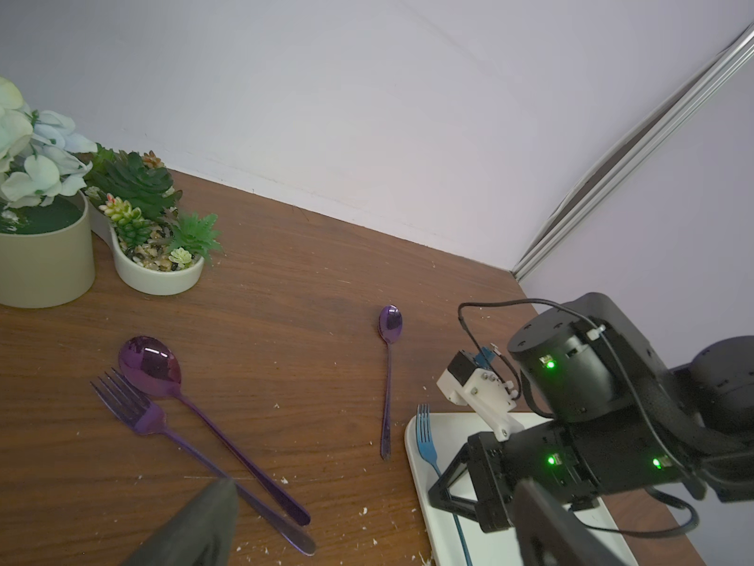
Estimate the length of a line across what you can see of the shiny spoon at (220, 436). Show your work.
Real span ~ 21.4 cm
Edge pixels: (126, 342), (308, 523)
Span in pixels = sqrt((308 - 126)**2 + (523 - 342)**2) = 257 px
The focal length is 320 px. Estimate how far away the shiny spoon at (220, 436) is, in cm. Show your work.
Distance = focal length * real span / span in pixels = 320 * 21.4 / 257 = 26.6 cm
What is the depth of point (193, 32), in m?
0.38
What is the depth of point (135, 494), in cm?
23.8
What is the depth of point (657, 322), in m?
0.62
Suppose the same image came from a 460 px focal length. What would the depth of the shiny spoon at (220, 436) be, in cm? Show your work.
Distance = focal length * real span / span in pixels = 460 * 21.4 / 257 = 38.3 cm
